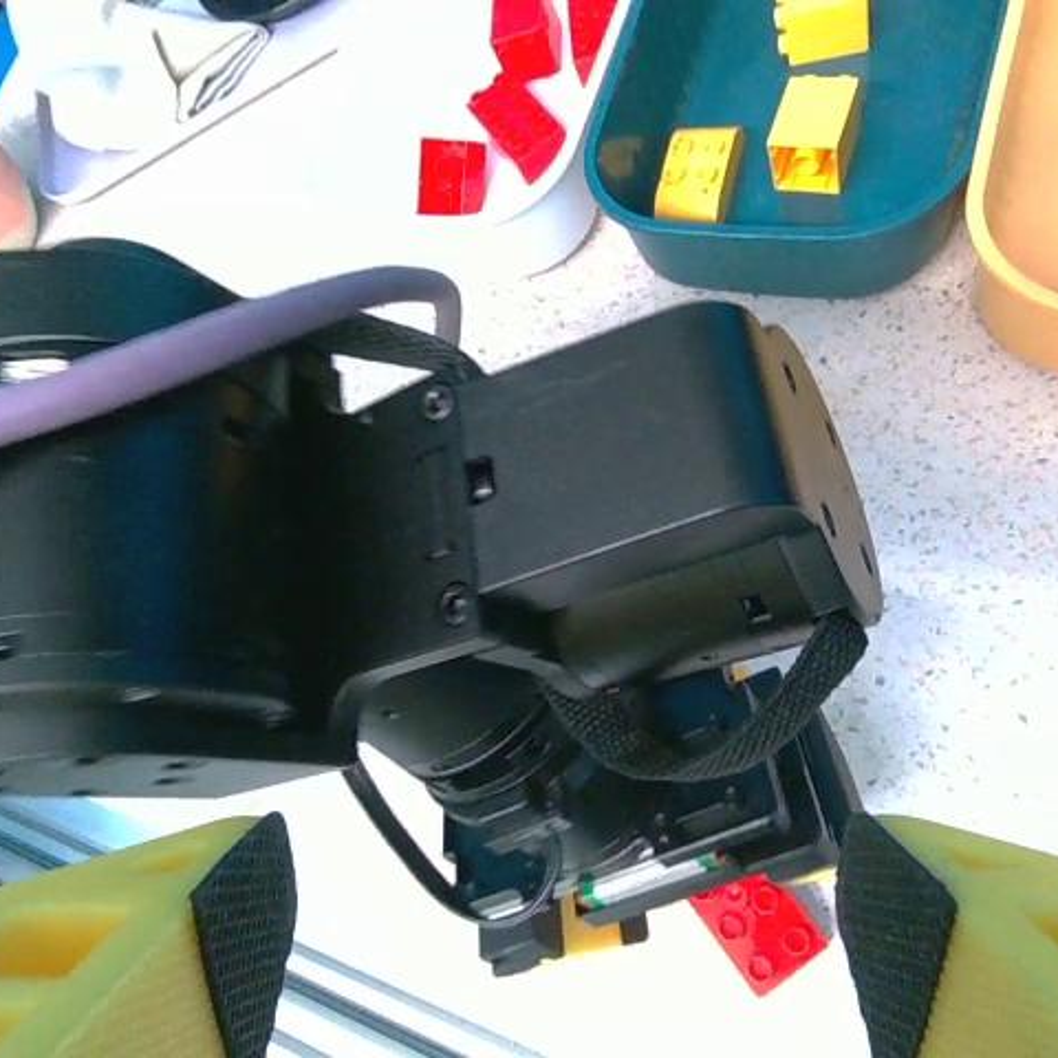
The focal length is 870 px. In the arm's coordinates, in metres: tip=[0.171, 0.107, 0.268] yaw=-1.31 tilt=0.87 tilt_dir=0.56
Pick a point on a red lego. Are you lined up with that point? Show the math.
Red lego: pixel (763, 924)
Where the gripper would land if it went straight down: (748, 862)
Offset right in the image ≈ -0.010 m
Offset up in the image ≈ -0.020 m
Image right, in the arm's axes = (cos(yaw), sin(yaw)) = (cos(-1.31), sin(-1.31)) = (0.258, -0.966)
Image up, in the arm's axes = (-sin(yaw), cos(yaw)) = (0.966, 0.258)
Move = offset right × image right + offset up × image up = -0.010 × (0.258, -0.966) + (-0.020) × (0.966, 0.258) = (-0.022, 0.004) m
Target = tip + move = (0.171, 0.107) + (-0.022, 0.004) = (0.149, 0.111) m
Length of the move = √((-0.022)² + 0.004²) = 0.022 m
Lined up (within 0.02 m)? 0.022 ≥ 0.02, so no
